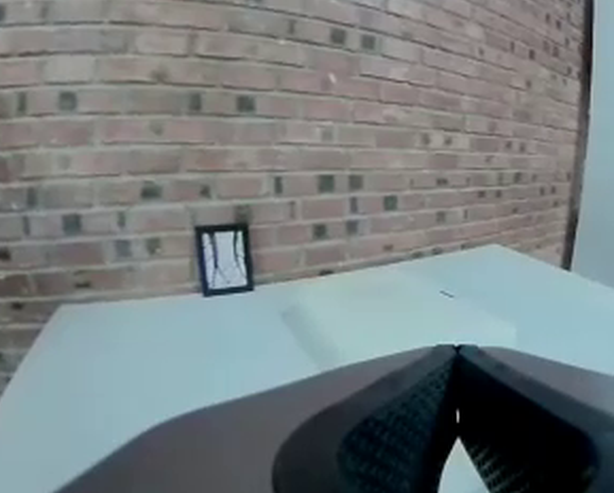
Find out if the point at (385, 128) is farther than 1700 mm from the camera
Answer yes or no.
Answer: no
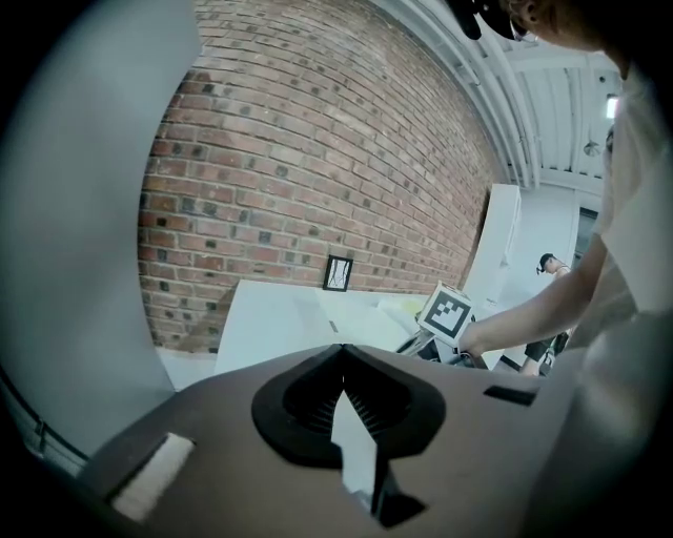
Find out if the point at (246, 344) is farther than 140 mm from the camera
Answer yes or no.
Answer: yes
